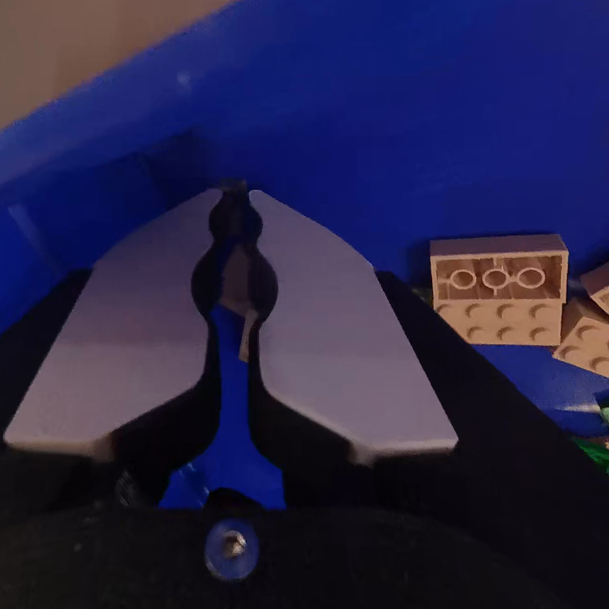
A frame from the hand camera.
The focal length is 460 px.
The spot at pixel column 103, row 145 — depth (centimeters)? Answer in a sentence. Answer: The spot at pixel column 103, row 145 is at a depth of 4.1 cm.
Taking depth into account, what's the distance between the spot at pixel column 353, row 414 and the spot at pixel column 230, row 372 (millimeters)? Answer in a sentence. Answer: Going straight from the spot at pixel column 353, row 414 to the spot at pixel column 230, row 372 covers 119 mm.
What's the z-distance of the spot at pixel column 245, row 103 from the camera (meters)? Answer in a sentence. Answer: The estimated depth of the spot at pixel column 245, row 103 from the camera is 0.127 m.
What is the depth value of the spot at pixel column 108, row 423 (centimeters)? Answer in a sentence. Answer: The depth of the spot at pixel column 108, row 423 is 6.5 cm.
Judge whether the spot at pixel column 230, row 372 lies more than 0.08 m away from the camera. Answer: yes
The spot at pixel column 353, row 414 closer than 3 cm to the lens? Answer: no
